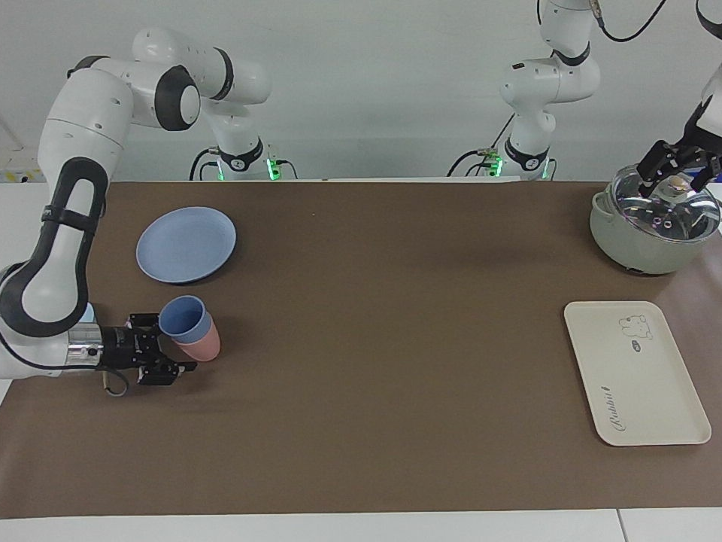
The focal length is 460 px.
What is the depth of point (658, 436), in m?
0.864
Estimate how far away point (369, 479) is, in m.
0.815
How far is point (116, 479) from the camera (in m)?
0.807
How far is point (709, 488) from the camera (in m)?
0.817
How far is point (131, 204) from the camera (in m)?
1.180
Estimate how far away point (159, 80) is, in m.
0.793
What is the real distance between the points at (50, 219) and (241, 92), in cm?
57.6
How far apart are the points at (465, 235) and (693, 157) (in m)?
0.544
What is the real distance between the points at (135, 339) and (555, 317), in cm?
83.1
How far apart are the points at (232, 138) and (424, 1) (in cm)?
77.6
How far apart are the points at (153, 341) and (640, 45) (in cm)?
178.9
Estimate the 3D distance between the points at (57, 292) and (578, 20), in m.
1.096
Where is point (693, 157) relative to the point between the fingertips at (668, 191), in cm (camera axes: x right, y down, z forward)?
-1.6, -3.4, -8.3
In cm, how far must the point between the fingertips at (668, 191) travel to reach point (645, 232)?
27.1
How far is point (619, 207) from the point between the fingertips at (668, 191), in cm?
28.8
